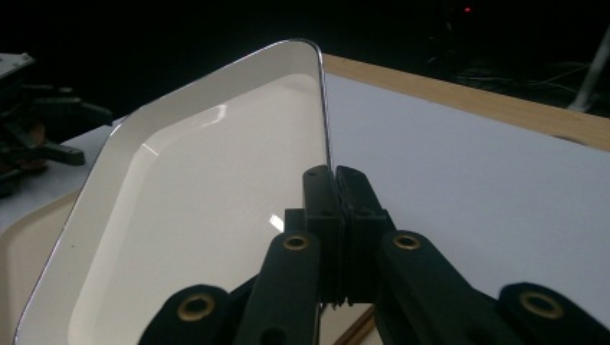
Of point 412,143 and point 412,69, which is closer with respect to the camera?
point 412,143

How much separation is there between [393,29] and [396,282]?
1.690m

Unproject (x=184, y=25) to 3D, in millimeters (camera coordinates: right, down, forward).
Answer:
(-299, -369, 777)

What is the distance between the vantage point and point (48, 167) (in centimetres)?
45.3

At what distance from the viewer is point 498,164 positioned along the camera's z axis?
0.313 metres

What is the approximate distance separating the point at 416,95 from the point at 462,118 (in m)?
0.111

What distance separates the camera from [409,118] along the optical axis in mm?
398

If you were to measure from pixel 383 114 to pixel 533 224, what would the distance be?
21.7 centimetres

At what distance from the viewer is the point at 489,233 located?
0.255 metres

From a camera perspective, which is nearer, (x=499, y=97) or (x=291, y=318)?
(x=291, y=318)

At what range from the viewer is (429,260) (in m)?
0.063

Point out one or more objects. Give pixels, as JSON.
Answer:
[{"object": "plate", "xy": [194, 216]}]

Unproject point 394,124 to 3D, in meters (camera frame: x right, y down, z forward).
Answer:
(0.114, -0.060, 0.393)

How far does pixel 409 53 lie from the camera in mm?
1556

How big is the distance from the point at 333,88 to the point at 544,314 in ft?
1.543

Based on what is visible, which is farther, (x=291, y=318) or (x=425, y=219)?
(x=425, y=219)

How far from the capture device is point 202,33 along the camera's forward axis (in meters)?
0.821

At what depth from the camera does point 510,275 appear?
22.7 centimetres
